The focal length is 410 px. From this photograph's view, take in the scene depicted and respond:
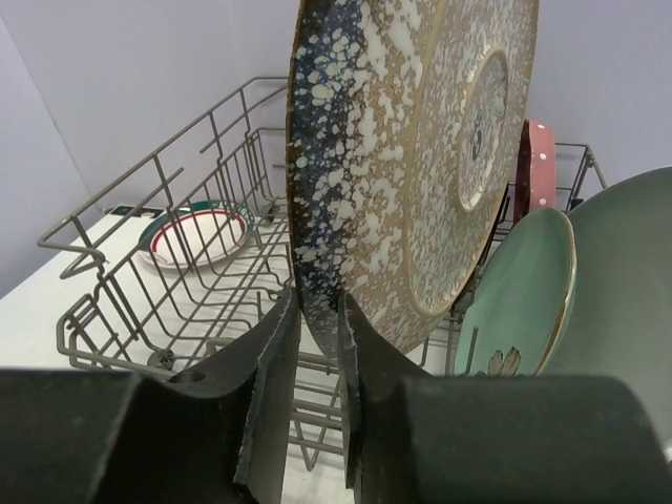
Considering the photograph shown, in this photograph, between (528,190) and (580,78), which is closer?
(528,190)

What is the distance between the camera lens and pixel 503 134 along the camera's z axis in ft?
0.85

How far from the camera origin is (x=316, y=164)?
11.4cm

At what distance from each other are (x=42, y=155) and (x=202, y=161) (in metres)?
0.28

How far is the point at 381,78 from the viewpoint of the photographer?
0.12m

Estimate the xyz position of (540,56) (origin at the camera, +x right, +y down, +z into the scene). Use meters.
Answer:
(0.254, -0.251, 0.506)

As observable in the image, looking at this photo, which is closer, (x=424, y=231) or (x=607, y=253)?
(x=424, y=231)

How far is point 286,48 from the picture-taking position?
1.921ft

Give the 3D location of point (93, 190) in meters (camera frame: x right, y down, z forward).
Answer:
(-0.493, -0.138, 0.830)

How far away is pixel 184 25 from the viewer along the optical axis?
59.4 cm

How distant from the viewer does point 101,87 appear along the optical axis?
68.2 centimetres

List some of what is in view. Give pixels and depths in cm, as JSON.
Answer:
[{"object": "dish rack", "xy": [158, 305], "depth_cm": 48.8}, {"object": "speckled plate", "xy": [420, 158], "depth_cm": 15.6}, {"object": "mint plate", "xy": [520, 294], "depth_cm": 37.3}]

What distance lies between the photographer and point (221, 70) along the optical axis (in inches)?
24.55

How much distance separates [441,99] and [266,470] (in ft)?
0.46

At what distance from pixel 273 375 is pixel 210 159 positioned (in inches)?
27.84

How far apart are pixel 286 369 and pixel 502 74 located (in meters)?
0.20

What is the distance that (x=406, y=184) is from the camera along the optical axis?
6.03 inches

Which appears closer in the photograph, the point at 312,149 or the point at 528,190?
the point at 312,149
